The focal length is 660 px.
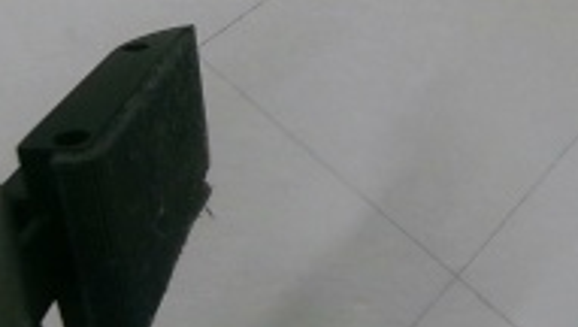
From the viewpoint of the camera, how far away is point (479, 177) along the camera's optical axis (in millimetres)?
162

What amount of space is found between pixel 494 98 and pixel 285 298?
0.254 feet

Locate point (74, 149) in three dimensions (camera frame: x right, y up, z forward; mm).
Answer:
(-24, 2, 78)

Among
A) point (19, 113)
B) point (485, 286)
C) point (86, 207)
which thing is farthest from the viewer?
point (19, 113)

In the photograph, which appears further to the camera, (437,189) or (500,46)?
(500,46)

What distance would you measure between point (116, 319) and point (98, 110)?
0.03 metres

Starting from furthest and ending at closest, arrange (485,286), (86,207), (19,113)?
(19,113) → (485,286) → (86,207)

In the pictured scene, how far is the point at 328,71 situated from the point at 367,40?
16 millimetres

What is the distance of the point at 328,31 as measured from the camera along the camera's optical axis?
18.6 cm

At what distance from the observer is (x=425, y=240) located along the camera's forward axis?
0.15m

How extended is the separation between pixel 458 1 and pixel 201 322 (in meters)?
0.12

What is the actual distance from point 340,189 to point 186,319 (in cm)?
4.7

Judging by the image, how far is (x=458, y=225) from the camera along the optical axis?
6.13 inches

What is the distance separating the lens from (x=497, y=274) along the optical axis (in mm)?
149

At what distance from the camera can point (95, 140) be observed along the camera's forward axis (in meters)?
0.08

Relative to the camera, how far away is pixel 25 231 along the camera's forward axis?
0.262 feet

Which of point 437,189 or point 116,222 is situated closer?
point 116,222

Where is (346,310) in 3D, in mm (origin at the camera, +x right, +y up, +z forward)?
(13, -33, 147)

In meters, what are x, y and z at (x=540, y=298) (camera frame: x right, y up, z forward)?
(0.058, -0.031, 0.146)

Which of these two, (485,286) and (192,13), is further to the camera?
(192,13)

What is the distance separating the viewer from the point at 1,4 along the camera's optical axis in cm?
19.6

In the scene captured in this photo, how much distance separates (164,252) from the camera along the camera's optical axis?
0.10m

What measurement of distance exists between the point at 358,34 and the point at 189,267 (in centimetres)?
8.0
